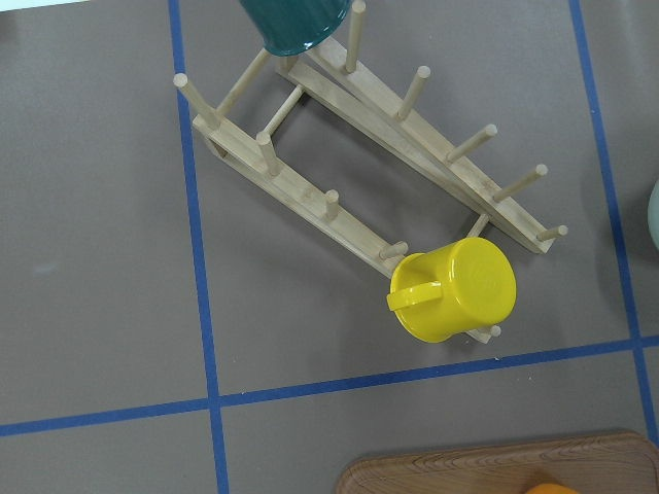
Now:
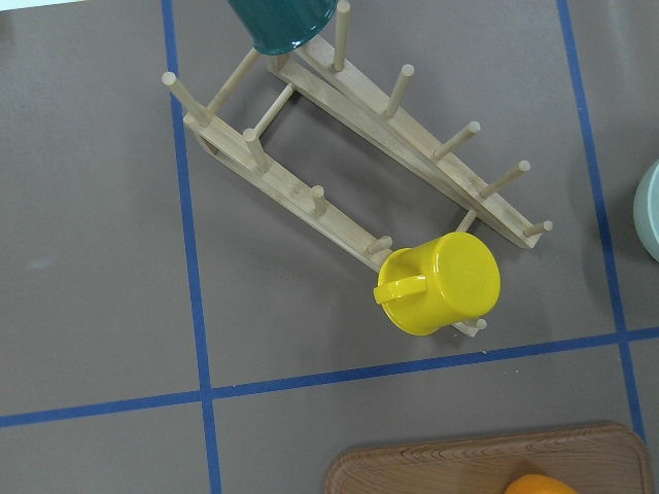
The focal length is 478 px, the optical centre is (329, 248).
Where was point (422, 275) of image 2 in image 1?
moved
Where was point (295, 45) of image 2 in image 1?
moved
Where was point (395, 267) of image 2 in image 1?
moved
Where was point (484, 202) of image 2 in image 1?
moved
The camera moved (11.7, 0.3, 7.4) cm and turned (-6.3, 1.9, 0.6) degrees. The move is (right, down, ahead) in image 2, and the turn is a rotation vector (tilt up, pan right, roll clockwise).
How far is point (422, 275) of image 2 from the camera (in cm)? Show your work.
Same point in image 1: it moved, so can't triangulate
Depth by eye ≈ 26.3 cm
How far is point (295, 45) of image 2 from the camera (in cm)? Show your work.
Same point in image 1: it moved, so can't triangulate
Depth by eye ≈ 27.5 cm
